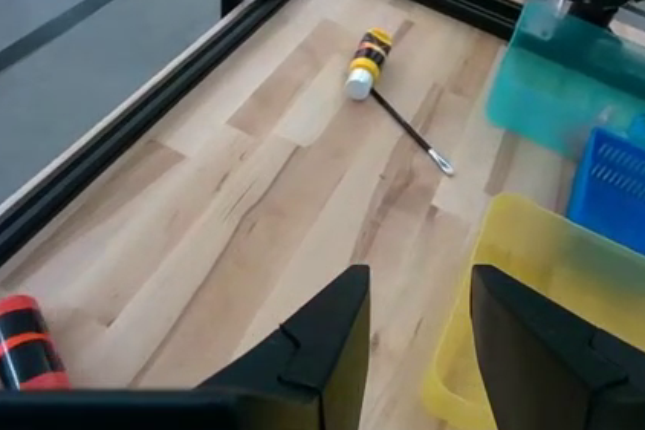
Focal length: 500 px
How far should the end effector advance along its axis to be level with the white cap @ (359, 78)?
Around 448 millimeters

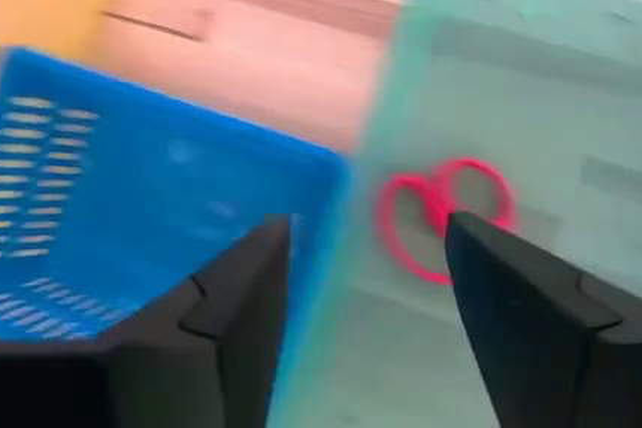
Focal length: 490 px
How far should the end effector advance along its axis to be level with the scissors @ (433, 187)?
Around 103 millimeters

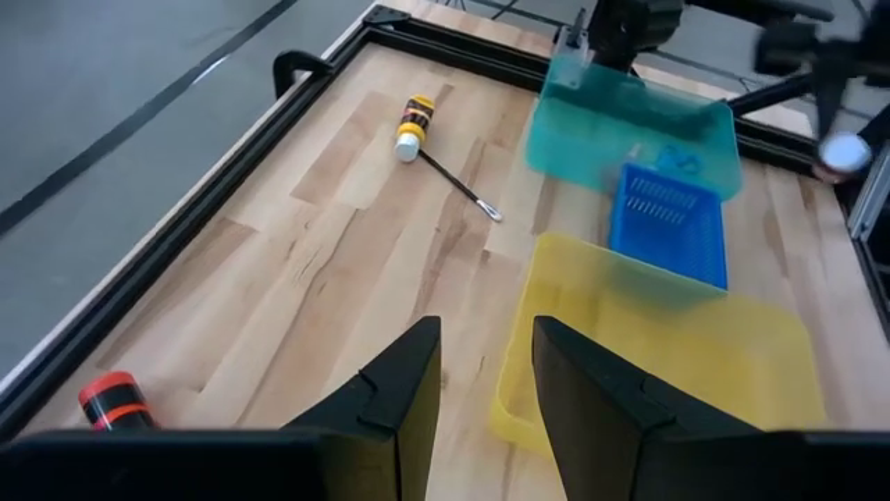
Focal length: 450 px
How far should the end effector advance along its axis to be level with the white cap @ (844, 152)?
Around 267 millimeters

